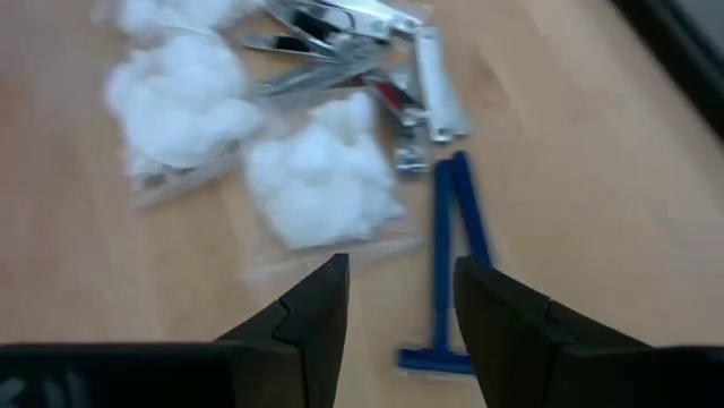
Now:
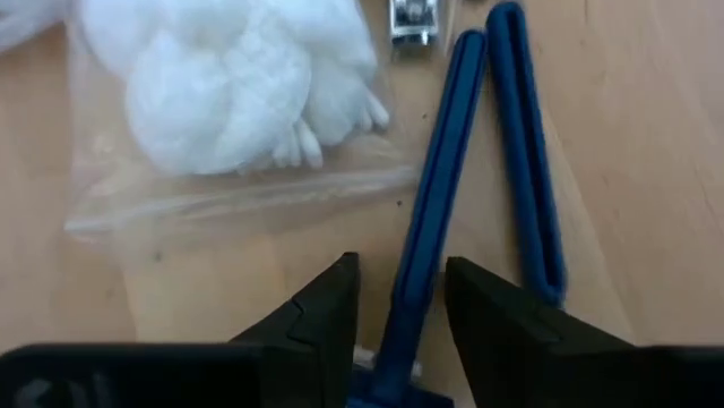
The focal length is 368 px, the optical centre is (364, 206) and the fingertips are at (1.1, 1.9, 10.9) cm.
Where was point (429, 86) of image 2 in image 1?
[423, 193]
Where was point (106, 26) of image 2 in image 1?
[265, 175]
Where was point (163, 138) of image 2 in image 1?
[294, 229]
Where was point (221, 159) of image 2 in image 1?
[323, 237]
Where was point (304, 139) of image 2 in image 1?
[363, 225]
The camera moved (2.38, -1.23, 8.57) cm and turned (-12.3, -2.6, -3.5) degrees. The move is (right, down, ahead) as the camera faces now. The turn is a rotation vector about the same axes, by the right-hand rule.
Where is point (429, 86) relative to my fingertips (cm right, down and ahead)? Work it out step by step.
In image 1: (423, 193)
Lens distortion: small
With the camera's turn undone = (423, 193) rotated by (12.3, 2.6, 3.5) degrees = (446, 116)
Disparity in y = 116 − 86 = 30 px
Pixels from centre = 116 − 206 = -90 px
Depth = (focal length × move down − pixels from centre × move ahead) / disparity = (368 × (-1.23) − (-90) × 8.57) / 30 = (-452.64 − (-771.3)) / 30 = 318.66 / 30 = 10.6 cm
Right of the camera = (x − centre x) × depth / focal length = (429 − 364) × 10.6 / 368 = 1.9 cm
Down from the camera = (y − centre y) × depth / focal length = (86 − 206) × 10.6 / 368 = -3.5 cm
Offset = (right, down, depth) − fingertips = (1.9, -3.5, 10.6) − (1.1, 1.9, 10.9) = (0.8, -5.4, -0.3) cm
Between the fingers? no
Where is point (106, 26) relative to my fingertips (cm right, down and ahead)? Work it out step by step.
In image 1: (265, 175)
Lens distortion: small
With the camera's turn undone = (265, 175) rotated by (12.3, 2.6, 3.5) degrees = (283, 88)
Disparity in x = 283 − 106 = 177 px
Pixels from centre = 283 − 364 = -81 px
Depth = (focal length × move right − pixels from centre × move ahead) / disparity = (368 × 2.38 − (-81) × 8.57) / 177 = (875.84 − (-694.17)) / 177 = 1570.01 / 177 = 8.9 cm
Right of the camera = (x − centre x) × depth / focal length = (106 − 364) × 8.9 / 368 = -6.2 cm
Down from the camera = (y − centre y) × depth / focal length = (26 − 206) × 8.9 / 368 = -4.4 cm
Offset = (right, down, depth) − fingertips = (-6.2, -4.4, 8.9) − (1.1, 1.9, 10.9) = (-7.3, -6.3, -2.0) cm
Between the fingers? no
